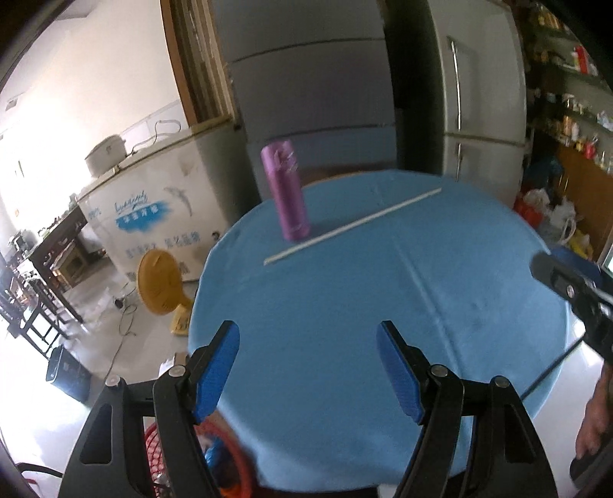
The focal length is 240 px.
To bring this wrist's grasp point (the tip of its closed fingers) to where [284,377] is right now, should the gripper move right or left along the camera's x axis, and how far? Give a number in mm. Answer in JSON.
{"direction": "left", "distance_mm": 32}

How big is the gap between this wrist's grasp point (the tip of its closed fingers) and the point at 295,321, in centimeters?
25.6

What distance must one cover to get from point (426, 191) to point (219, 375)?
73.9cm

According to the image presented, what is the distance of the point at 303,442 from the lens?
0.23 m

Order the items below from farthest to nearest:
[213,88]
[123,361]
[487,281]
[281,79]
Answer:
[213,88]
[123,361]
[281,79]
[487,281]

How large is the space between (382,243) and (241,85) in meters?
0.73

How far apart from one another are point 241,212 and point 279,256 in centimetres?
86.4

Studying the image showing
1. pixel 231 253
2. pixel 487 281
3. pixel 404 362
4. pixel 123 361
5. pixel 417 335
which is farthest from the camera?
pixel 123 361

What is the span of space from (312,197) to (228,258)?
325 mm

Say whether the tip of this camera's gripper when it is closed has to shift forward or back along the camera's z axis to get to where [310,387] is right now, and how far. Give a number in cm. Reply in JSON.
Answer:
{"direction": "forward", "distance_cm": 15.9}

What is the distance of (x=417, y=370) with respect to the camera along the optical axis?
0.07 m

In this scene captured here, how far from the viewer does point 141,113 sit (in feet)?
3.83

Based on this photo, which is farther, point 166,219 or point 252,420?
point 166,219

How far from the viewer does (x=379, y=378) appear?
0.28 meters

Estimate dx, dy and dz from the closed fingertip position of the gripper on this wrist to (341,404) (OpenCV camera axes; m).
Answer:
(0.046, 0.149, 0.133)

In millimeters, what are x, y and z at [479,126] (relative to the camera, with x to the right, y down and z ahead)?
(731, -578, 671)

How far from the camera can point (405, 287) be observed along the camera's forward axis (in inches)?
15.28

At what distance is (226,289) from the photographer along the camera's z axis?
18.20 inches

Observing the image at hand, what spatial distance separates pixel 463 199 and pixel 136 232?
158.8 centimetres

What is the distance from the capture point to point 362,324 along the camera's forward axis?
1.154 feet

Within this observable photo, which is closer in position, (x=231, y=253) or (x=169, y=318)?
(x=231, y=253)

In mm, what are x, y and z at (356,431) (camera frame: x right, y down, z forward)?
(61, 208, 231)

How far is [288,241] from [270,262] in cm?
7.9

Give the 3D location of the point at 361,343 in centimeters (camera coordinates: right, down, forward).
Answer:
(8.0, 11.9, 32.8)

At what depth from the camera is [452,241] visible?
1.478 feet

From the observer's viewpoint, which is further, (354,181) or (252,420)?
(354,181)

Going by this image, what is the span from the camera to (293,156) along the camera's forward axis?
430mm
